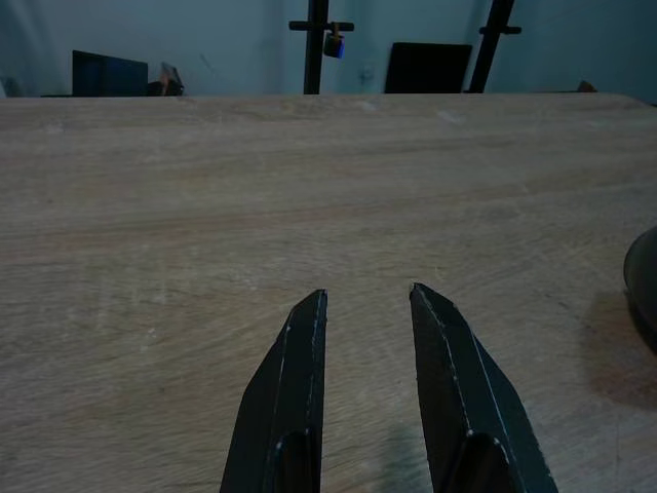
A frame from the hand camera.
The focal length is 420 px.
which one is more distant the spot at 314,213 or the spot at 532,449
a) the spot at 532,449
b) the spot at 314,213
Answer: b) the spot at 314,213
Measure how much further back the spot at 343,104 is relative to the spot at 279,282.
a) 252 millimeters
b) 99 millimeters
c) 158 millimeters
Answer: a) 252 millimeters
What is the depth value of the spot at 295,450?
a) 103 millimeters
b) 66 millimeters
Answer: b) 66 millimeters
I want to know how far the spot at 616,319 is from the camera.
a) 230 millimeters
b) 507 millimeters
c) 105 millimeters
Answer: a) 230 millimeters
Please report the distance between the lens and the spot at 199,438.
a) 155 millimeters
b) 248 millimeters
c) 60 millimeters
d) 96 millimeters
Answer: a) 155 millimeters
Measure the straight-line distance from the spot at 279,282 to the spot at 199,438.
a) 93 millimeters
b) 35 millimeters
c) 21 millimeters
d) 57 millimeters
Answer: a) 93 millimeters
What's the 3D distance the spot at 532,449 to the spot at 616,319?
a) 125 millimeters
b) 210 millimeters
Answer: b) 210 millimeters
